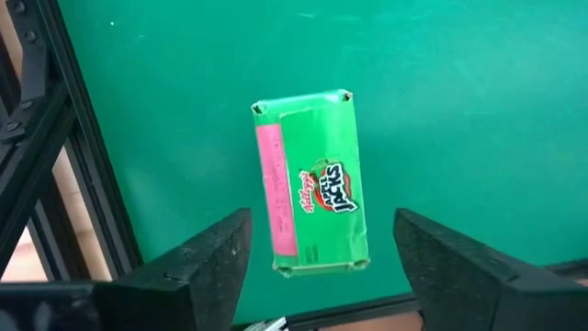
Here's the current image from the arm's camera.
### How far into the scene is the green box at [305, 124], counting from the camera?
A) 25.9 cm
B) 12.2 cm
B

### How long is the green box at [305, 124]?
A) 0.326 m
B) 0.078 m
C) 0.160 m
B

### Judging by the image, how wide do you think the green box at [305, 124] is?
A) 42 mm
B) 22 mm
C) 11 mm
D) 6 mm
A

